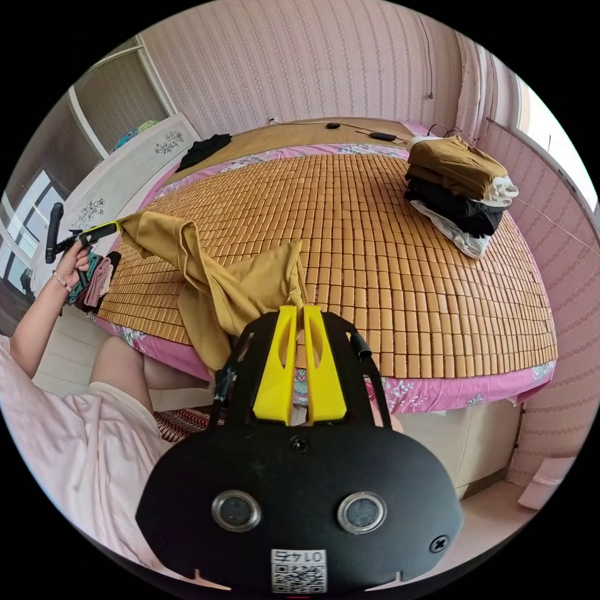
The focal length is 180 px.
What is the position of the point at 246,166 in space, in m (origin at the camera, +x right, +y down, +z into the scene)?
(-0.248, -0.625, 0.671)

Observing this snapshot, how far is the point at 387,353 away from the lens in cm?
25.3

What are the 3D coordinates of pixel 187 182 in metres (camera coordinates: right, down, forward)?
(-0.670, -0.706, 0.789)

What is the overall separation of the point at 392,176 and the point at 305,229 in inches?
15.14

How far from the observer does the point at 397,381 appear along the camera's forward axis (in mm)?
233

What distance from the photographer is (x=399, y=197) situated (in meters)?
0.405

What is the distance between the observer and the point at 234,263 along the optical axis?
361 mm

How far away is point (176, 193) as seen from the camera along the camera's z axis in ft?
2.433

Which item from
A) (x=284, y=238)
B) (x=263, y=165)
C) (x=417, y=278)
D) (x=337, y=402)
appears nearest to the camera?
(x=337, y=402)

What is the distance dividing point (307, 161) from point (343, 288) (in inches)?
23.08

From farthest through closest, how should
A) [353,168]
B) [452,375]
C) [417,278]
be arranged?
1. [353,168]
2. [417,278]
3. [452,375]

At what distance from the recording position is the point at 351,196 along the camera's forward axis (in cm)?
43.2

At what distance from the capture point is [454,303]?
25.9cm

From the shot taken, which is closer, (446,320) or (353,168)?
(446,320)

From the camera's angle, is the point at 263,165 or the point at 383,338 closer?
the point at 383,338

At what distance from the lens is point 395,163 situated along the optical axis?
501 mm

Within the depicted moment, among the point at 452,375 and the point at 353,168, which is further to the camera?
the point at 353,168

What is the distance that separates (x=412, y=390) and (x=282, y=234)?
16.15 inches

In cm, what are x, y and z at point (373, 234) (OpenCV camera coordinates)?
(16.3, -14.6, 35.9)

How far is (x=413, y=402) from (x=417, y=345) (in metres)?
0.096

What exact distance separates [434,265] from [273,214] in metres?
0.414

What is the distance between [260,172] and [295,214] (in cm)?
36.8

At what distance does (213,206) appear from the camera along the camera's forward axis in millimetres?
543
